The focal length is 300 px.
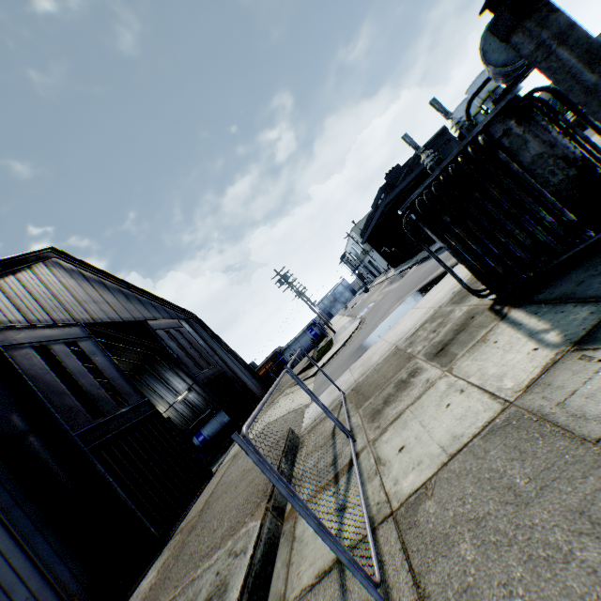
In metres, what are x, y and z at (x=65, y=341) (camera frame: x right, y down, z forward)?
(-11.03, 1.91, 14.09)

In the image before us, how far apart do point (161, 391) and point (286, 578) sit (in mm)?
30196

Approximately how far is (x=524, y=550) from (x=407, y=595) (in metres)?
1.20

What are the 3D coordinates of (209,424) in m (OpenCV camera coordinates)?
(-8.36, 11.48, 27.72)

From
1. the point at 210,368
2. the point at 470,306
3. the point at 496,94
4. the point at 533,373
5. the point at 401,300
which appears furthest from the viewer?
the point at 496,94

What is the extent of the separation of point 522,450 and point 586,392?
88 cm

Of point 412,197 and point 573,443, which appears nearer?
point 573,443

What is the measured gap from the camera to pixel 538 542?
2.36m

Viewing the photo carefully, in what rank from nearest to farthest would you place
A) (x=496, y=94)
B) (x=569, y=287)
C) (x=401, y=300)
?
(x=569, y=287) → (x=401, y=300) → (x=496, y=94)

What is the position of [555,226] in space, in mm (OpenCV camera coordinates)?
(4199, -1214, 4949)

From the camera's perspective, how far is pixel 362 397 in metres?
8.45

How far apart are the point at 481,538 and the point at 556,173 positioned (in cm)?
561

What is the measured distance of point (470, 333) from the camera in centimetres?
635

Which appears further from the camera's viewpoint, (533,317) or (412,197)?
(412,197)

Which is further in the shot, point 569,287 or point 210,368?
point 210,368

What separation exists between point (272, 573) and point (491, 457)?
402cm

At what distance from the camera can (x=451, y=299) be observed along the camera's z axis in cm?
950

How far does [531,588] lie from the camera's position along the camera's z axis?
216 cm

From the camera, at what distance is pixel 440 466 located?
388 centimetres

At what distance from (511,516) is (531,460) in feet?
1.97

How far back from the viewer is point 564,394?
328cm

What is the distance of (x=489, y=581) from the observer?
2.40m

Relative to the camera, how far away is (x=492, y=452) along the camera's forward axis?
341 centimetres
